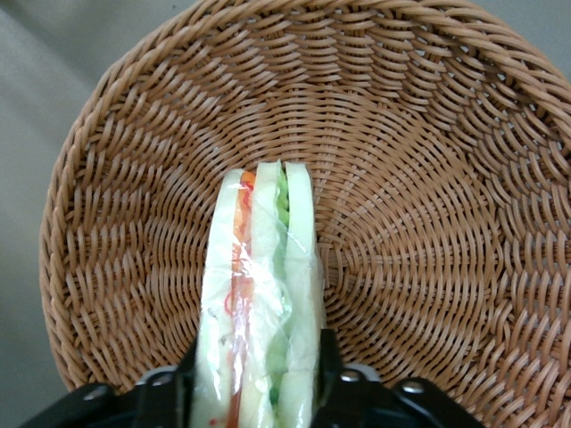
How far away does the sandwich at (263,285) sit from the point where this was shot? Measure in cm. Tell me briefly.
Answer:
Close to 13.9 cm.
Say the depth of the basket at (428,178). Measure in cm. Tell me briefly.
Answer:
The camera is 19.8 cm from the basket at (428,178).
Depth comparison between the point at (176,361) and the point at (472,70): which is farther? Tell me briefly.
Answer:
The farther one is the point at (176,361).
